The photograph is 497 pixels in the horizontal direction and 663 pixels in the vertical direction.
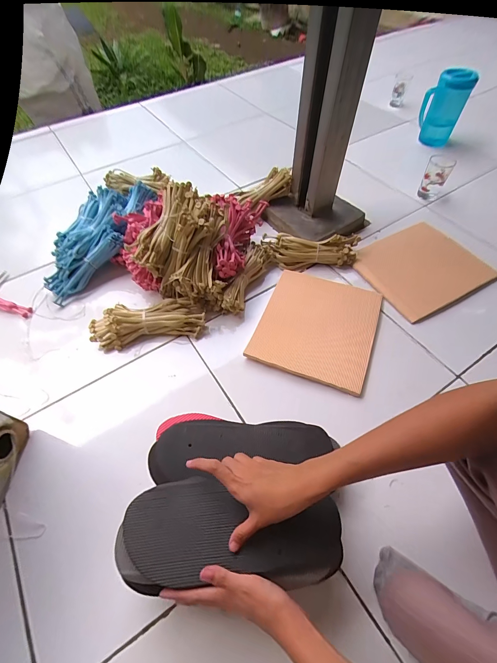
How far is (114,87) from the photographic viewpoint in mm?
1733

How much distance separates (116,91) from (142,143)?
69.8cm

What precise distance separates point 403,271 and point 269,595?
2.251ft

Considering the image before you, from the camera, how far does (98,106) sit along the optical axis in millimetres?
1417

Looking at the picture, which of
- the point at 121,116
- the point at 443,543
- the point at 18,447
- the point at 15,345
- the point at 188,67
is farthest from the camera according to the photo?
the point at 188,67

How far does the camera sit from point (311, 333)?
2.186 ft

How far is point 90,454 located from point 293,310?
489 mm

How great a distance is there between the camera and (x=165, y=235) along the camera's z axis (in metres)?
0.62

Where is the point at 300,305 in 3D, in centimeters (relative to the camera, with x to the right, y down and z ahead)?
(11.7, -5.7, 68.7)

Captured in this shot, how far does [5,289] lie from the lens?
2.476 ft

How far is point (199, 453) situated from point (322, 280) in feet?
1.55

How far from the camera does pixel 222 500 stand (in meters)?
0.39

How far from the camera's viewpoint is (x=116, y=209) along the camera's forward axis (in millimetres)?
743

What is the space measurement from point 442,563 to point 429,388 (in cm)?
27.4

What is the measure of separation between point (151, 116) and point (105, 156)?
0.38 meters

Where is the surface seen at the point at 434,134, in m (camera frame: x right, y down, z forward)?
(0.627, -0.664, 1.038)

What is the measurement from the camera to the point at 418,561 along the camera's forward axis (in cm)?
45.7

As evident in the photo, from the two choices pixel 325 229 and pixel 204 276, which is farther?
pixel 325 229

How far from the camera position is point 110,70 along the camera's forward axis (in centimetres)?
176.9

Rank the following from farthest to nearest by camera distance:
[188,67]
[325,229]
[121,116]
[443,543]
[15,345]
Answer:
[188,67] → [121,116] → [325,229] → [15,345] → [443,543]

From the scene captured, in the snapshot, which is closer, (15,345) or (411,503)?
(411,503)

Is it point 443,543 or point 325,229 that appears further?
point 325,229

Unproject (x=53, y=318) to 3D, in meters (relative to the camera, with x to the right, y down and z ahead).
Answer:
(-0.442, -0.030, 0.697)
